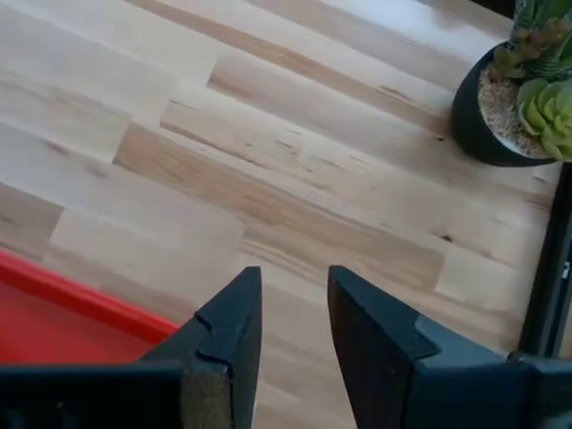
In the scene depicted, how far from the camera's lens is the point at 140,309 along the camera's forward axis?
290 mm

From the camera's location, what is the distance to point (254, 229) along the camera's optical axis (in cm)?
31.6

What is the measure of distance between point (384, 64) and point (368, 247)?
0.166 m

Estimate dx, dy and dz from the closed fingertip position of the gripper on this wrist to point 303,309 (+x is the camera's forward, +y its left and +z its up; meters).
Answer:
(0.206, -0.010, -0.057)

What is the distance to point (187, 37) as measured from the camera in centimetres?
32.6

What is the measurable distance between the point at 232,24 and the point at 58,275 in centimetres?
25.0

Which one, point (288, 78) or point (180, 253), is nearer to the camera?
point (180, 253)

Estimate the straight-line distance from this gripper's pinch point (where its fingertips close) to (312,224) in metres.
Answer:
0.218

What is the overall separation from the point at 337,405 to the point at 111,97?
30.9 centimetres

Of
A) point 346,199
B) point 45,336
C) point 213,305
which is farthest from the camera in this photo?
point 346,199

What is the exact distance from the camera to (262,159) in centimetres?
32.5

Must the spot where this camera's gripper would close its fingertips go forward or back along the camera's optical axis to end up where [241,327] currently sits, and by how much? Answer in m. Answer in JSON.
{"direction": "back", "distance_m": 0.041}

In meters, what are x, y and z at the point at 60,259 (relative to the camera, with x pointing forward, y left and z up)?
(0.284, 0.173, -0.034)

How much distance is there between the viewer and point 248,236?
314 millimetres

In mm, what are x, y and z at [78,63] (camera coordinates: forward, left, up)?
(306, 170, 123)

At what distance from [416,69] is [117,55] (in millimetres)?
264

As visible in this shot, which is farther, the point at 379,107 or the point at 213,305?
the point at 379,107

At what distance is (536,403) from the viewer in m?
0.039

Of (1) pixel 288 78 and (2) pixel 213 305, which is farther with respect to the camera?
(1) pixel 288 78

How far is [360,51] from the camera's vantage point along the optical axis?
1.165 ft

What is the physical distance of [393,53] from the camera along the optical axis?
36.1cm

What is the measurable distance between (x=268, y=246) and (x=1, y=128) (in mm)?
230

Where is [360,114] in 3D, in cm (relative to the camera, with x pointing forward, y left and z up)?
(34.7, -6.5, 8.7)

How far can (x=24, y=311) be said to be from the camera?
0.273 m

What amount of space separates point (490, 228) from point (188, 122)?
11.00 inches

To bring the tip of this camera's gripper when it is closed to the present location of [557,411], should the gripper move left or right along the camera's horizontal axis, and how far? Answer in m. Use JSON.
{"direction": "right", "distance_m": 0.022}

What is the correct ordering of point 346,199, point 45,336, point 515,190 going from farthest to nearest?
point 515,190 → point 346,199 → point 45,336
